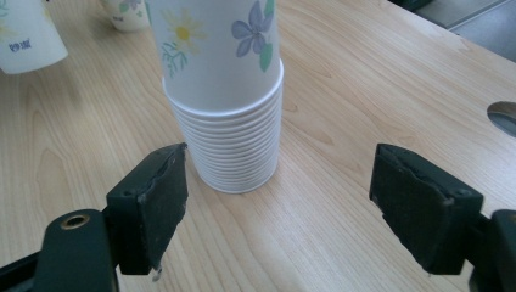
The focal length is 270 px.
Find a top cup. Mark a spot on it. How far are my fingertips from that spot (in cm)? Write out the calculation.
Where the fingertips would meet: at (278, 161), depth: about 11.2 cm
Top cup: at (217, 39), depth: about 11.0 cm
Forward = object depth - fingertip depth = 11.0 - 11.2 = -0.2 cm
Right of the fingertips: about -2.6 cm
Down from the fingertips: about -5.1 cm
Total distance = sqrt(forward^2 + right^2 + down^2) = sqrt((-0.2)^2 + (-2.6)^2 + (-5.1)^2) = 5.7 cm
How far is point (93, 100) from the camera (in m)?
0.28
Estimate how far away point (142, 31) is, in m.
0.36
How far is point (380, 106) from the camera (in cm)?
26.8
